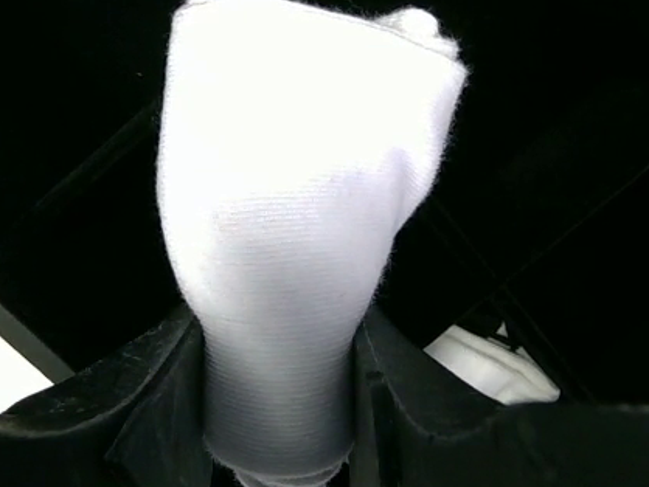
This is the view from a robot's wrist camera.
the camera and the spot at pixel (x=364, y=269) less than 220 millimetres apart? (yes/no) Yes.
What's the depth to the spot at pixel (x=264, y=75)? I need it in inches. Roughly 3.9 inches.
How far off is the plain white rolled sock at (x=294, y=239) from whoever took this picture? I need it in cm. Roughly 10.2 centimetres.
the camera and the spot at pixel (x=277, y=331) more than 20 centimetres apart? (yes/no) No.
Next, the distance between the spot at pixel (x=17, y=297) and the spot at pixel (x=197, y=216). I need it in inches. Roughly 1.8 inches.
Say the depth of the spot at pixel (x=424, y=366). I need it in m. Roughly 0.094 metres.
